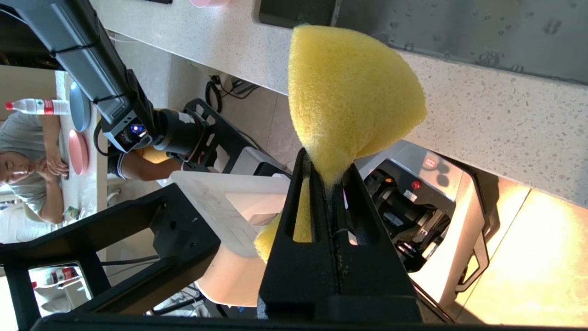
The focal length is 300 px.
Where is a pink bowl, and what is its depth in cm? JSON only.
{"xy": [78, 147], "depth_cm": 125.6}
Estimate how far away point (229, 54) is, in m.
0.568
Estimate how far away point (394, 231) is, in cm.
100.5
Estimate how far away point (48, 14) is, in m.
0.368
